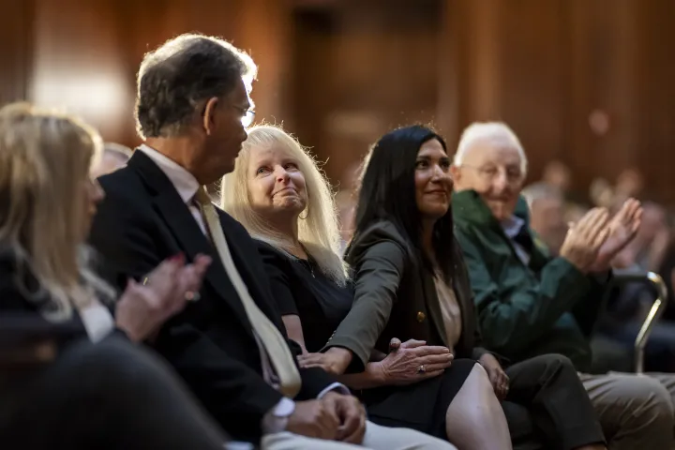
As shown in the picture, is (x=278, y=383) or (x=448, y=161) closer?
(x=278, y=383)

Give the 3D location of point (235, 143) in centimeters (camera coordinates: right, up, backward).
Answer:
(-20, 16, -452)

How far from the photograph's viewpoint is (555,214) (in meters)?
10.5

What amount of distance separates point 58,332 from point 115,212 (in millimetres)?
1003

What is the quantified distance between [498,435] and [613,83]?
11996 millimetres

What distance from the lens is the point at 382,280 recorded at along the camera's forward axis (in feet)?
17.7

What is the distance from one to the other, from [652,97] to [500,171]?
9612 mm

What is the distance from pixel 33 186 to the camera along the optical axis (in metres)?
3.43

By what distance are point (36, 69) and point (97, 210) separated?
36.2 ft

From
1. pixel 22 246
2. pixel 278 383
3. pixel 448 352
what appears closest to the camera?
pixel 22 246

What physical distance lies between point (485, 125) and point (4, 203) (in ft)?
14.6

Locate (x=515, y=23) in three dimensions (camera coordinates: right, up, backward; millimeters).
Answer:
(1320, 1494, -16812)

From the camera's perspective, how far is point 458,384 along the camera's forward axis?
5195mm

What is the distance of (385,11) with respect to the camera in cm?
1905

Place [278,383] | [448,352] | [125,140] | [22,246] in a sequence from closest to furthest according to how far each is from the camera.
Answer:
[22,246] → [278,383] → [448,352] → [125,140]

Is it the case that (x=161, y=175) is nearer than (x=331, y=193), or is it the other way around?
(x=161, y=175)

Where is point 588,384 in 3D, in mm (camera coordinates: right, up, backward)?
(706, -450, -6367)

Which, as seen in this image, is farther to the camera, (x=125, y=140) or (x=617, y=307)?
(x=125, y=140)

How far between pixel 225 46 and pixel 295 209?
108 cm

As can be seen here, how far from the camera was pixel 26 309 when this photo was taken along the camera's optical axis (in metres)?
3.33

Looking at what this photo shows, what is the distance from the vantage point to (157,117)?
4.43 m

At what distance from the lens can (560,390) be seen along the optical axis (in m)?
5.61

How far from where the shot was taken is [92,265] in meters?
3.85
